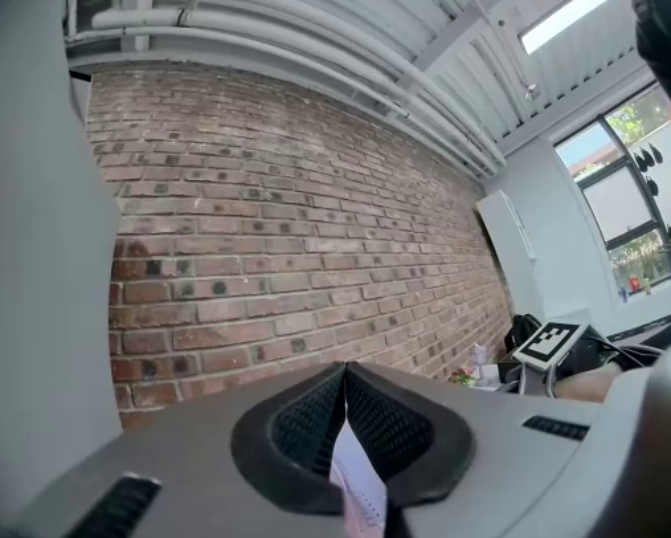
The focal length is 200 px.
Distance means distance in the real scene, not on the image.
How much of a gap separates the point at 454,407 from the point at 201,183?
710 millimetres

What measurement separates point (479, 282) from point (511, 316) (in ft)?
2.25

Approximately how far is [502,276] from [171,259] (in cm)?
227.8

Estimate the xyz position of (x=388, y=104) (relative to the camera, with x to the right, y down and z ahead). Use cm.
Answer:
(36.3, -116.2, 112.9)

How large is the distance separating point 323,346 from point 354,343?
0.343 ft

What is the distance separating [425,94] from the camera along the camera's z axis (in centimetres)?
128.3

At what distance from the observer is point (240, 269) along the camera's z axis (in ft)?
1.66

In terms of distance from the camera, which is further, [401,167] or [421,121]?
[421,121]

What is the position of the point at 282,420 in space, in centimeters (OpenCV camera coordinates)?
(-2.0, 5.6, 6.3)

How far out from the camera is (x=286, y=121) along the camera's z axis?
0.78m

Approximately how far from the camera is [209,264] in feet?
1.54

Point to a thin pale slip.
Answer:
[359, 492]

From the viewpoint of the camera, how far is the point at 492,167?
1966mm

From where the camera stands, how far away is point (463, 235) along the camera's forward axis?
4.282 feet

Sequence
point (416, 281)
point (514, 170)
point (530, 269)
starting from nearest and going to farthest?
point (416, 281) → point (530, 269) → point (514, 170)

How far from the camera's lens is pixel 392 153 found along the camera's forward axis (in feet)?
3.81

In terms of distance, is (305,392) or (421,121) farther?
(421,121)

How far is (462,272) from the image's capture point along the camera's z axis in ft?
3.63
